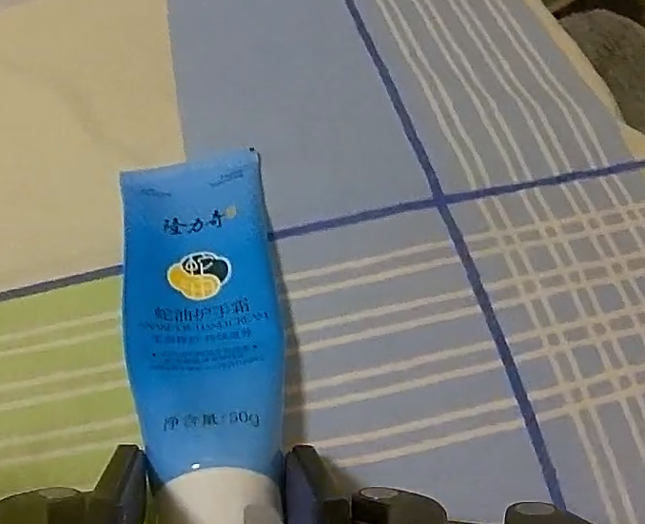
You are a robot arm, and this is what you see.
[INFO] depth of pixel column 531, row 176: 225 mm
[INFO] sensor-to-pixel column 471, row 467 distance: 170 mm
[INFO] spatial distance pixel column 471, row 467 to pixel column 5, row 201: 176 mm
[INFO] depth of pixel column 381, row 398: 183 mm
